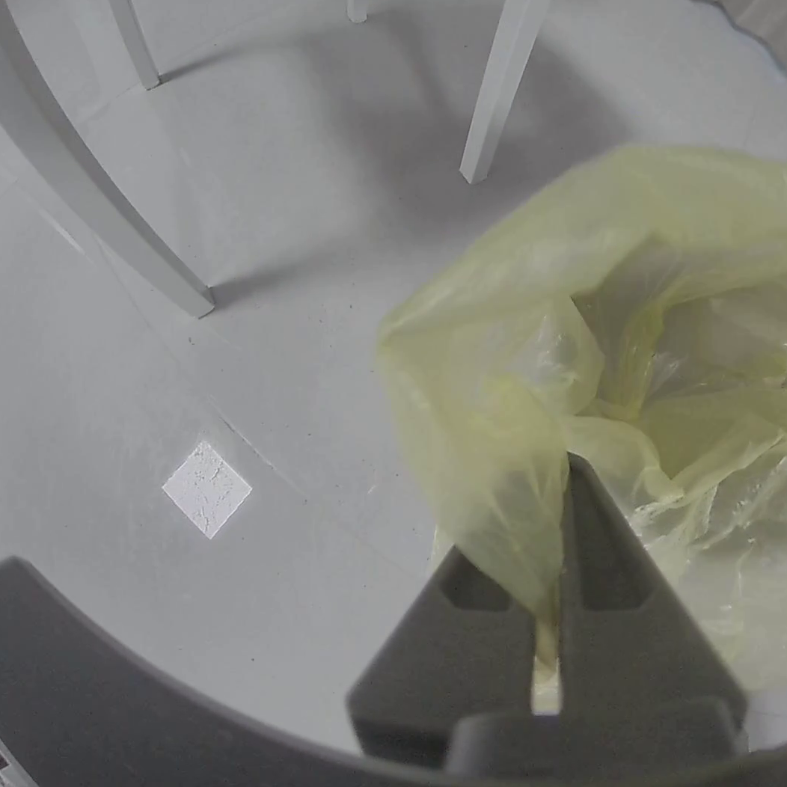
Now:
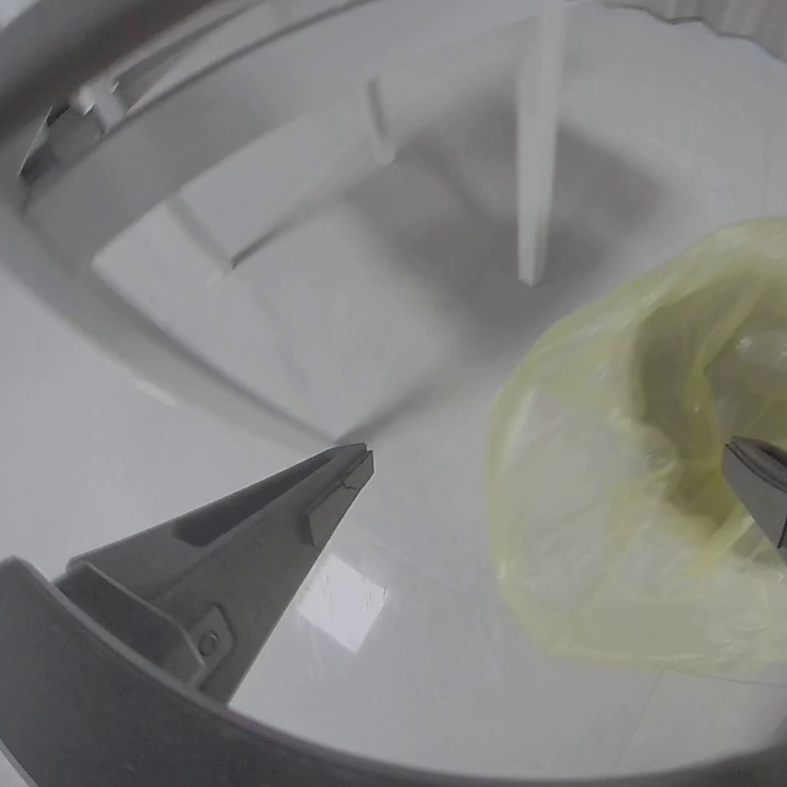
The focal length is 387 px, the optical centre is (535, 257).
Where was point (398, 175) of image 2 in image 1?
[364, 37]
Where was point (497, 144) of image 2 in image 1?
[479, 40]
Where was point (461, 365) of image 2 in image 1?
[367, 242]
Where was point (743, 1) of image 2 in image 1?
[768, 3]
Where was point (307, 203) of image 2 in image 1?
[259, 40]
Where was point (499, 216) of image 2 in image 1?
[457, 106]
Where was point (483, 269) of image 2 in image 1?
[423, 152]
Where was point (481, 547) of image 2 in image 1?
[335, 449]
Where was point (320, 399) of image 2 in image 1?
[203, 242]
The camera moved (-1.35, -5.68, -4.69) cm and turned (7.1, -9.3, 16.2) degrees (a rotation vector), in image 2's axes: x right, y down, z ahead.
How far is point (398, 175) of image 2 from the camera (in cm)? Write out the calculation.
In image 1: (364, 37)
Lens distortion: too large to triangulate
Depth ≈ 67.0 cm
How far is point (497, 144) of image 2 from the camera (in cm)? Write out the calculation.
In image 1: (479, 40)
Lens distortion: too large to triangulate
Depth ≈ 72.8 cm
